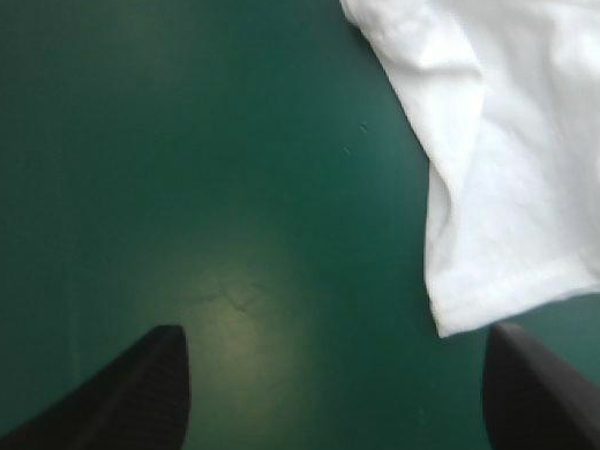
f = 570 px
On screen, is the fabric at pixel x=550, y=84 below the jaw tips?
no

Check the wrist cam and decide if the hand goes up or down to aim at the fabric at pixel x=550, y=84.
up

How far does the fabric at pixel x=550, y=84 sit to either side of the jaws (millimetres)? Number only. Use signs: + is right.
+99

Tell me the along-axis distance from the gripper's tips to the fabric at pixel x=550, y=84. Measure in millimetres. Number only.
165

